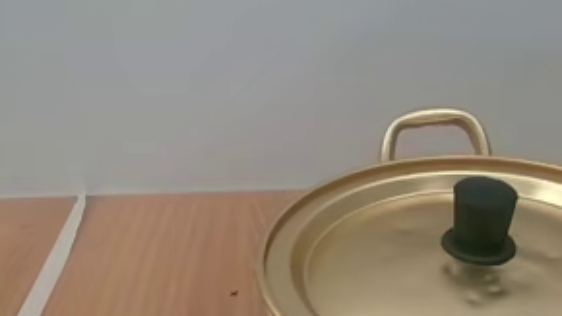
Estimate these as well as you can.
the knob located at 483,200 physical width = 0.8 inches
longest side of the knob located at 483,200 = 1.3 inches
